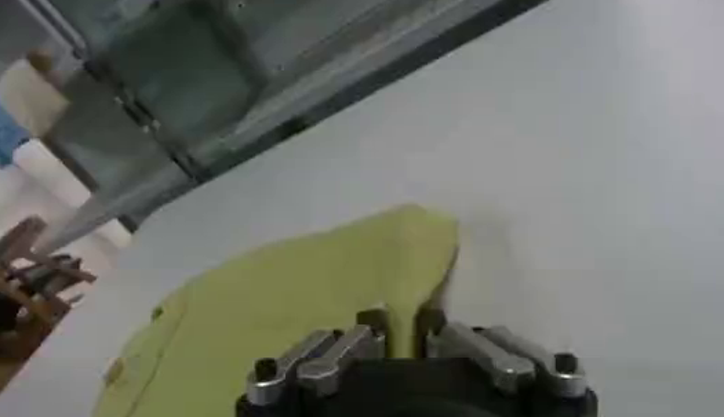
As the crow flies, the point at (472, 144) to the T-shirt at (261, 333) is 196mm.
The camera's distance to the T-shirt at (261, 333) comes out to 302mm.
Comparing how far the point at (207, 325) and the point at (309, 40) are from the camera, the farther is the point at (309, 40).
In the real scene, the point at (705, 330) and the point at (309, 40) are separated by 1345mm, point to point.
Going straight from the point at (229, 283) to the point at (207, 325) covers 39mm.
